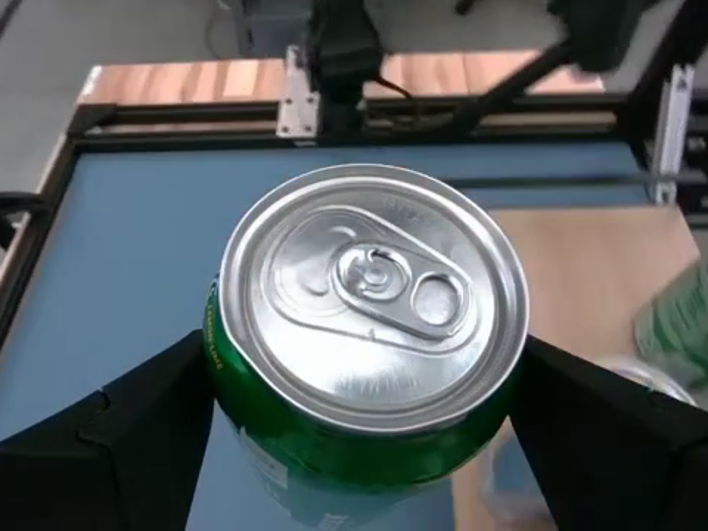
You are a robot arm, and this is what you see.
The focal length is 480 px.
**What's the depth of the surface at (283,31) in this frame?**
~1749 mm

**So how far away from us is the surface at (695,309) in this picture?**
~284 mm

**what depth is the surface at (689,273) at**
~292 mm

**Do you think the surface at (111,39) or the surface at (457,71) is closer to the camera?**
the surface at (457,71)

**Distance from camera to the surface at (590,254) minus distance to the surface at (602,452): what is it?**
~291 mm

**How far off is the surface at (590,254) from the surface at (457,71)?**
~434 mm

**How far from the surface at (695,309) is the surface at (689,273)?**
~22 mm

